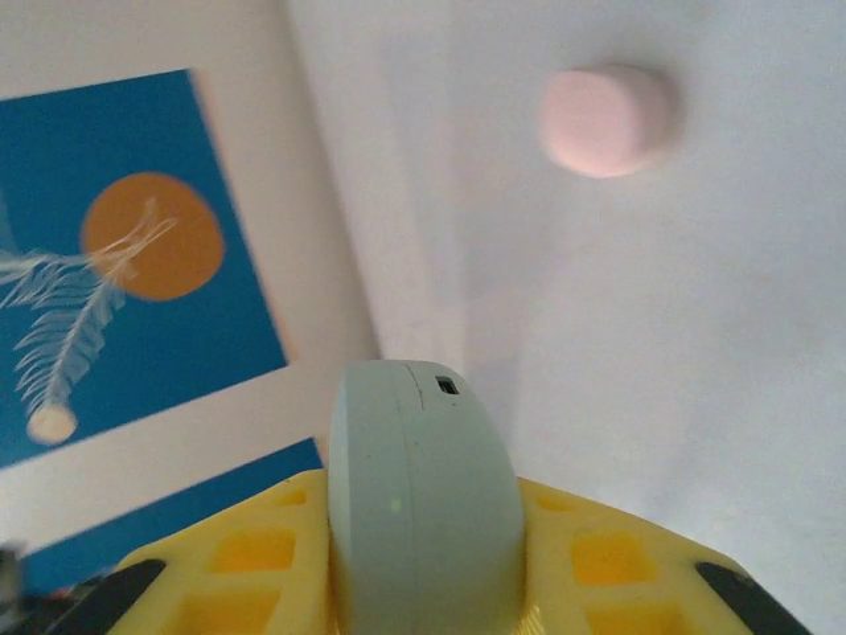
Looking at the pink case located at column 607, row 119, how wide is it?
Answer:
Best guess: 5.8 centimetres.
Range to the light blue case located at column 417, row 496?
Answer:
The light blue case located at column 417, row 496 sits about 7.0 centimetres away.
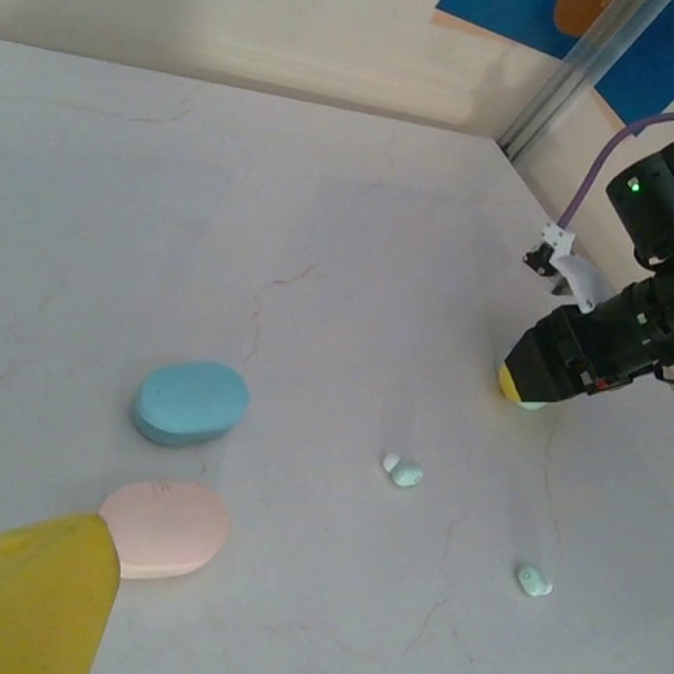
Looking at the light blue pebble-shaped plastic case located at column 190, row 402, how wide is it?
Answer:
Best guess: 5.9 centimetres.
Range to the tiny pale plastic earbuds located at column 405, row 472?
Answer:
The tiny pale plastic earbuds located at column 405, row 472 sits about 39.2 centimetres away.
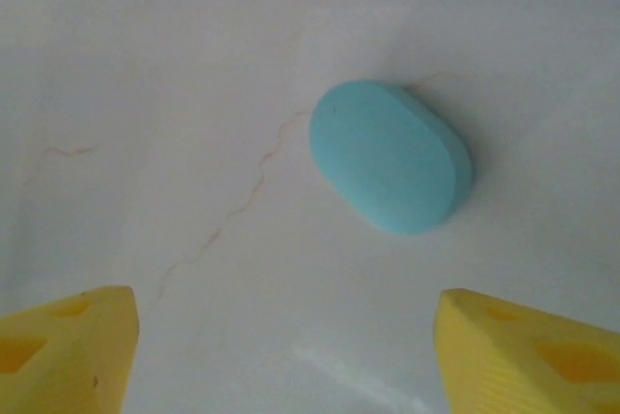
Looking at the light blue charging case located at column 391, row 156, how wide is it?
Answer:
Best guess: 5.8 centimetres.
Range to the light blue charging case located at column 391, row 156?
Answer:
The light blue charging case located at column 391, row 156 sits about 15.2 centimetres away.
